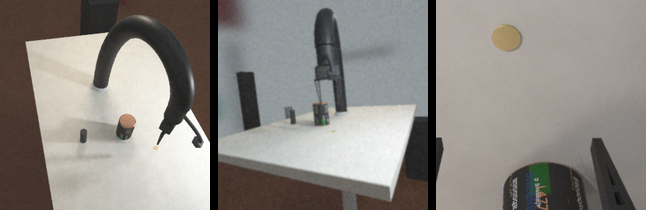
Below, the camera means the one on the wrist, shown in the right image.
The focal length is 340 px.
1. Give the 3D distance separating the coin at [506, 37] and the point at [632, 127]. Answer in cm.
13.1 cm
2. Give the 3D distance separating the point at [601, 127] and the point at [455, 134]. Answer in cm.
11.9 cm
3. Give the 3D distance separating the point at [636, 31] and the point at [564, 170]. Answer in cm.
13.2 cm
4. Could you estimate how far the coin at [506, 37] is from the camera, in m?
0.222 m
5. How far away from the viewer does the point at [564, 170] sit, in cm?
29.7 cm
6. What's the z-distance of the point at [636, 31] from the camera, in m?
0.228 m
